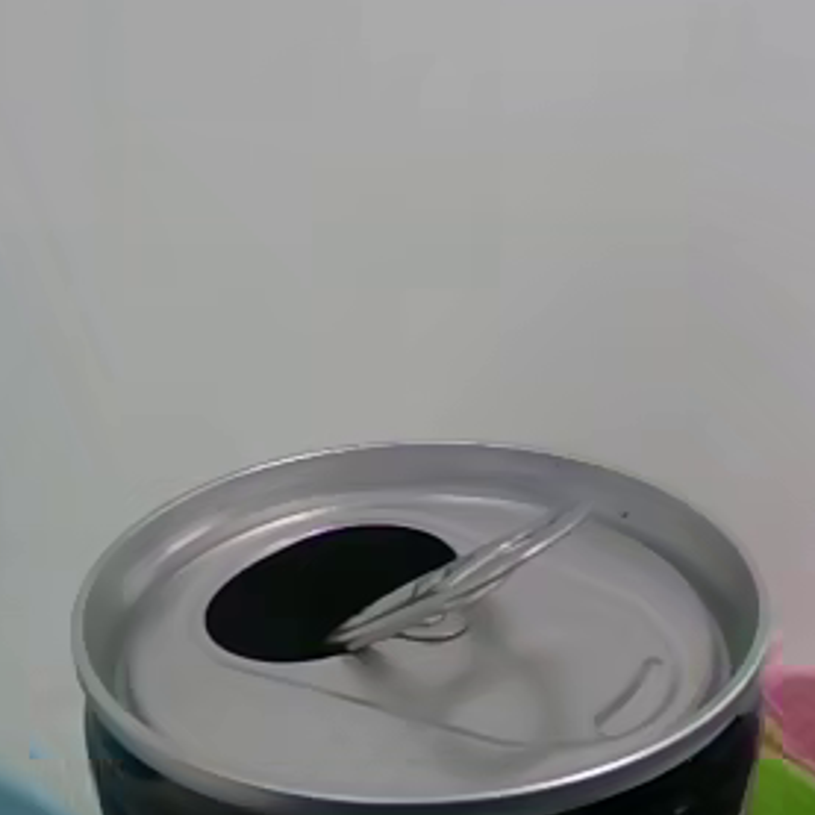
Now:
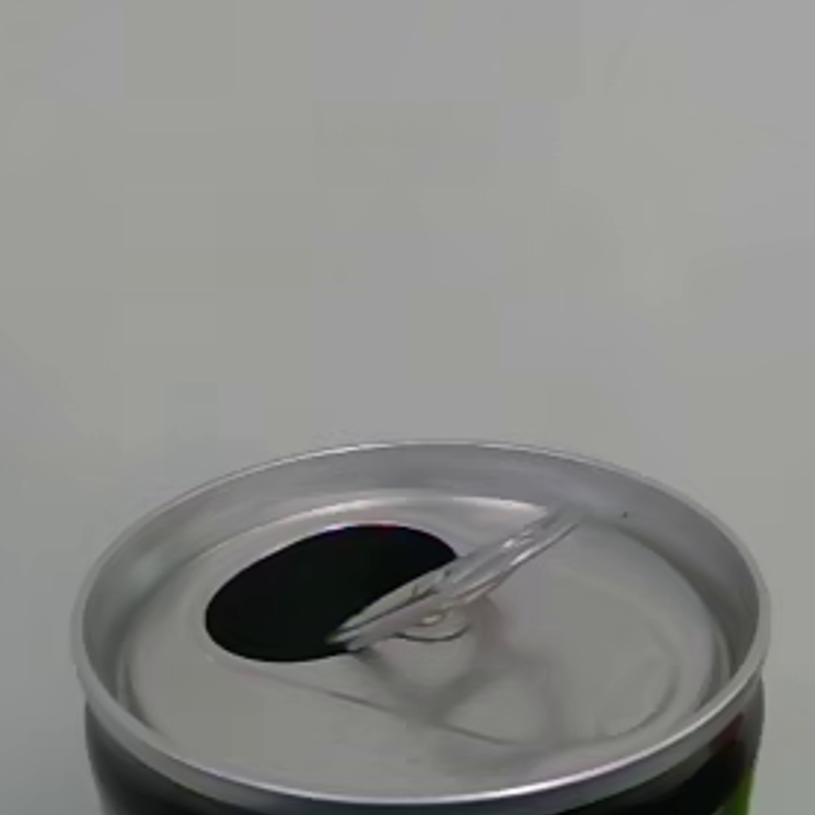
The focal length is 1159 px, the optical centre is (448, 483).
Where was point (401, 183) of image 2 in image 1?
out of view
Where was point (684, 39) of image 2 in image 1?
out of view
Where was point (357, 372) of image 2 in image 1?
out of view
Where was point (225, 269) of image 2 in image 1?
out of view
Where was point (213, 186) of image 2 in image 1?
out of view
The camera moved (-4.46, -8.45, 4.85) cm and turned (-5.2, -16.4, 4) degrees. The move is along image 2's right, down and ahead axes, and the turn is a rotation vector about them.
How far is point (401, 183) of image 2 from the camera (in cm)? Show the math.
Same point in image 1: out of view, so can't triangulate
Depth by eye ≈ 21.9 cm
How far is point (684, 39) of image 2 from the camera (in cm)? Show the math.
Same point in image 1: out of view, so can't triangulate
Depth by eye ≈ 22.5 cm
